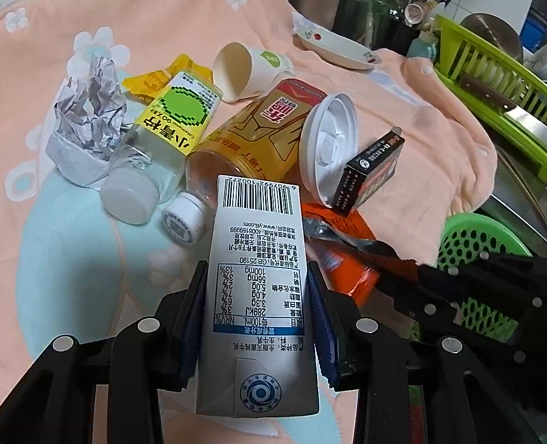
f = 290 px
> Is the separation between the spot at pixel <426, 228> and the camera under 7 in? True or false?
false
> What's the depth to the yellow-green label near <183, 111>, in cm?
21.9 cm
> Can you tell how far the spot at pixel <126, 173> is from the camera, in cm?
17.4 cm
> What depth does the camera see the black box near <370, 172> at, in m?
0.216 m
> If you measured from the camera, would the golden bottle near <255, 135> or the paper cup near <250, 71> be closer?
the golden bottle
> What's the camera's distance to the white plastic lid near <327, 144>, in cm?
23.7 cm
